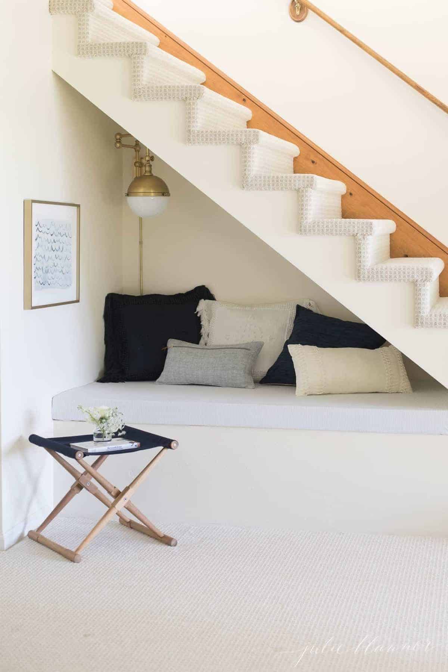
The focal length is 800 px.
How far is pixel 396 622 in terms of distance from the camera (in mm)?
2938

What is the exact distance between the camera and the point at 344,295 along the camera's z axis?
3699mm

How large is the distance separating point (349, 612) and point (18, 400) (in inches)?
68.8

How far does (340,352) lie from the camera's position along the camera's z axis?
4.21m

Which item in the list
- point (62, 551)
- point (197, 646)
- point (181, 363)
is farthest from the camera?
point (181, 363)

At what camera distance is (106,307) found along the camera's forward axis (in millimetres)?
4668

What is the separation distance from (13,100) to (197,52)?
1.29 metres

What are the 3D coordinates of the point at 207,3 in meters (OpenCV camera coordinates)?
(-0.10, -1.94, 4.64)

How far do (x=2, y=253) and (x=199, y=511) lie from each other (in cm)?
156

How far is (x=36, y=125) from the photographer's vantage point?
377 cm

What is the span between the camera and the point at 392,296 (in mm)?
3668

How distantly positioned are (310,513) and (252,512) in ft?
0.91

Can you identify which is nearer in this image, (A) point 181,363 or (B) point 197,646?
(B) point 197,646

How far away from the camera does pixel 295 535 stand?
3.80m

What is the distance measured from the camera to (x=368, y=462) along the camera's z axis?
3.77 metres

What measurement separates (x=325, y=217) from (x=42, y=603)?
7.24 ft

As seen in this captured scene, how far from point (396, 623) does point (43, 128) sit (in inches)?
106

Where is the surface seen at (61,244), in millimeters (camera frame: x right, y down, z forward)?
(-828, -466, 4070)

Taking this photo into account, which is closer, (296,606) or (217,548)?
(296,606)

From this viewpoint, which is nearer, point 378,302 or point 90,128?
point 378,302

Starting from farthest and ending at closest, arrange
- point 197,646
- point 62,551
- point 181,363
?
point 181,363, point 62,551, point 197,646

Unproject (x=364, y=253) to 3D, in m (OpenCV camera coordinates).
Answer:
(0.64, -0.38, 3.64)

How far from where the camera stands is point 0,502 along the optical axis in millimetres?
3602
